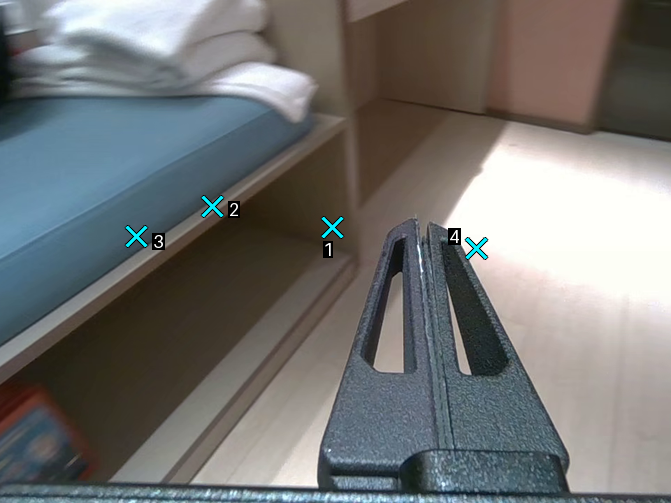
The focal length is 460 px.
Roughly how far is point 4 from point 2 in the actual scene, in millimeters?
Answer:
roughly 766 mm
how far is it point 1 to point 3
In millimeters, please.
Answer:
approx 564 mm
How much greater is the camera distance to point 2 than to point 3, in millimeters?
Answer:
97 mm more distance.
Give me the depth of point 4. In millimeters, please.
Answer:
I'd say 1191 mm.
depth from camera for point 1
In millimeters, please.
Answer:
It's roughly 1074 mm from the lens.
